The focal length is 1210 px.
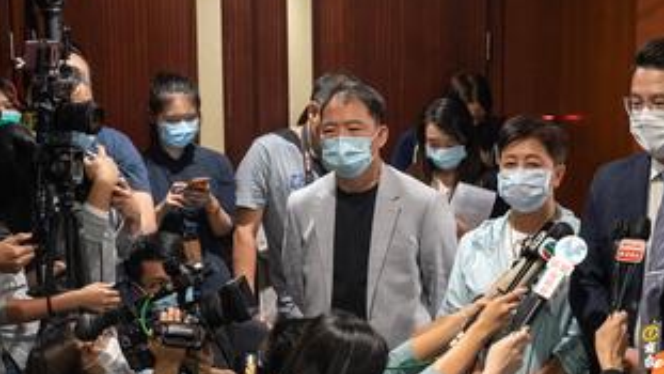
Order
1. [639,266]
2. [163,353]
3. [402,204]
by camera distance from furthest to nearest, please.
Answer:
1. [402,204]
2. [639,266]
3. [163,353]

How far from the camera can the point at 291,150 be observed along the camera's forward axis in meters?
4.11

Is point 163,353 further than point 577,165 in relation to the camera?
No

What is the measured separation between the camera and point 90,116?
2872 millimetres

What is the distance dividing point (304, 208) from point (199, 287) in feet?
3.67

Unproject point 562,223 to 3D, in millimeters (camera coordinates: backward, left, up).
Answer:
(-2842, -546, -85)

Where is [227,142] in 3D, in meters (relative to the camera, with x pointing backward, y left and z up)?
(-5.28, 0.45, 0.19)

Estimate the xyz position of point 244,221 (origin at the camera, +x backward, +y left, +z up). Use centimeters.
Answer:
(-414, 30, -12)

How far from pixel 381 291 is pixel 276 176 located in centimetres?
82

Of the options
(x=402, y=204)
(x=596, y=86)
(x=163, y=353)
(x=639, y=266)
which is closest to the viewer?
(x=163, y=353)

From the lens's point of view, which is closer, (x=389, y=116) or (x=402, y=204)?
(x=402, y=204)

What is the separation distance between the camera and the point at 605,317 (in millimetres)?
2785

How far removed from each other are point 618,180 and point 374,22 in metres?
2.46

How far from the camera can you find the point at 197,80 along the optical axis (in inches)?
207

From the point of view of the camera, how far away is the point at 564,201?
5.12 meters

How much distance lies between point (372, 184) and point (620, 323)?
118cm

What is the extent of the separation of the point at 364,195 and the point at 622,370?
1.19 meters

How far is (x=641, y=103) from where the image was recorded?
116 inches

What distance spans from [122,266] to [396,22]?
2261 mm

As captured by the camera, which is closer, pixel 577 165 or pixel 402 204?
pixel 402 204

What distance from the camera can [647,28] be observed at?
4.33m

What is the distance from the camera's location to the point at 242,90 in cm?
527

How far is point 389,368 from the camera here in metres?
2.80
